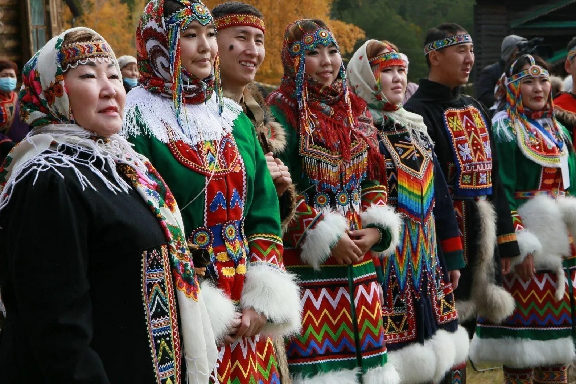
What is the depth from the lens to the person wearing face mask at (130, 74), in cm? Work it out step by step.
Edge pixels: (121, 55), (129, 91)
Physical size parallel to the image plane ~ 30.0 cm
Size in the image = sqrt((129 - 121)**2 + (91 - 55)**2) = 37 px
Focal length ~ 840 px
Distance = focal length * physical size / size in the image = 840 * 30.0 / 37 = 681.1 cm
